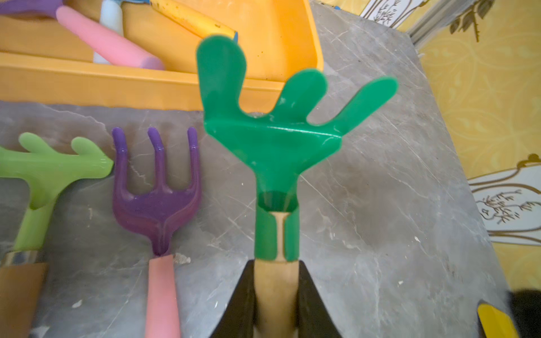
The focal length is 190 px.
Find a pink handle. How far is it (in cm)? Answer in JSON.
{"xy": [119, 51], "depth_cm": 16.2}
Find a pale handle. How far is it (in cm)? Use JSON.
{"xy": [111, 20], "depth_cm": 18.9}
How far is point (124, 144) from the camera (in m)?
0.178
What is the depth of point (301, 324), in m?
0.061
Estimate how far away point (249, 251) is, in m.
0.190
